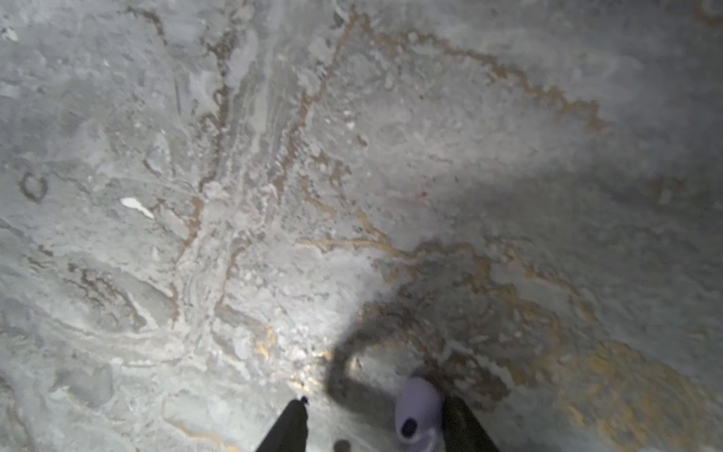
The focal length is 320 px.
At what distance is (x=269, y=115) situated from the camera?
10.3 cm

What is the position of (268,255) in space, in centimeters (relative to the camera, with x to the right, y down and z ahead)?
(-3.1, 0.9, 10.7)

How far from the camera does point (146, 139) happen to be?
0.381 ft

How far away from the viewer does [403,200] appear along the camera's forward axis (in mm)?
93

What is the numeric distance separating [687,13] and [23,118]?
0.22 meters

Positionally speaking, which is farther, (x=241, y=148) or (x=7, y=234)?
(x=7, y=234)

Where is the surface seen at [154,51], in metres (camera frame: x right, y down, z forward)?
(-0.070, -0.055, 0.112)

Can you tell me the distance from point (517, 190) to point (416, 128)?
33 mm

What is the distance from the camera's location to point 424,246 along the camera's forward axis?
0.09 metres

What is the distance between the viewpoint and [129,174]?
12.0cm

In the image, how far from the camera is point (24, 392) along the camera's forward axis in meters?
0.14

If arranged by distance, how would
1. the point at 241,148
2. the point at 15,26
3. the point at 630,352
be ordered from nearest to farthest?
the point at 630,352
the point at 241,148
the point at 15,26

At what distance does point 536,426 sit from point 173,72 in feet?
0.51

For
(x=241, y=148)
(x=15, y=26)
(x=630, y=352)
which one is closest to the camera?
(x=630, y=352)

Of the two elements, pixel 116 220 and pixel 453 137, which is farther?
pixel 116 220

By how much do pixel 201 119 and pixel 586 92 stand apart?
11.6 cm

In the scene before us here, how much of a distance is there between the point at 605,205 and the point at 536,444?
6.7 centimetres

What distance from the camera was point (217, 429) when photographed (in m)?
0.12

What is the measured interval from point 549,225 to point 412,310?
0.147ft

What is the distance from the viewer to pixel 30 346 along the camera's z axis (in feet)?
0.46

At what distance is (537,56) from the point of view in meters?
0.08

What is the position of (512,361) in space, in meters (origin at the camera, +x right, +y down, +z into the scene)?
(0.044, 0.037, 0.088)
